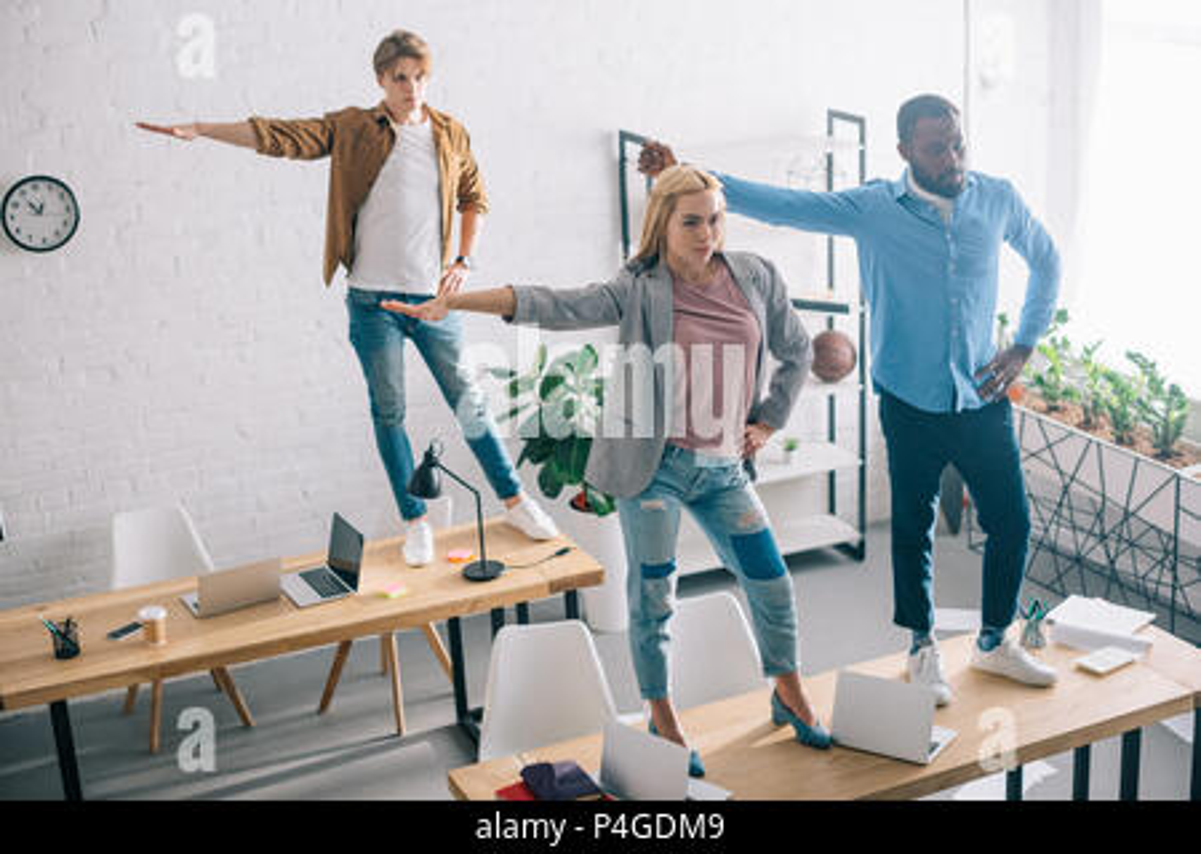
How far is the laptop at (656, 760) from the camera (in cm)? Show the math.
Edges: (601, 783), (730, 792)
Actual span ≈ 27.4 cm
Apparent span = √((730 - 601)² + (792 - 783)²) = 129 px
Focal length ≈ 1230 px
Distance = focal length × actual span / apparent span = 1230 × 27.4 / 129 = 261.3 cm
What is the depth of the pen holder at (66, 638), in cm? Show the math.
Edges: (63, 618), (73, 659)
Actual span ≈ 11.5 cm
Apparent span = √((73 - 63)² + (659 - 618)²) = 42 px
Distance = focal length × actual span / apparent span = 1230 × 11.5 / 42 = 336.8 cm
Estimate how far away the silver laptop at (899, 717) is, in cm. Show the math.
Edges: (832, 708), (955, 734)
Actual span ≈ 28.6 cm
Apparent span = √((955 - 832)² + (734 - 708)²) = 126 px
Distance = focal length × actual span / apparent span = 1230 × 28.6 / 126 = 279.2 cm
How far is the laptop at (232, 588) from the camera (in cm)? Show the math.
Edges: (182, 601), (281, 578)
Actual span ≈ 30.2 cm
Apparent span = √((281 - 182)² + (601 - 578)²) = 102 px
Distance = focal length × actual span / apparent span = 1230 × 30.2 / 102 = 364.2 cm
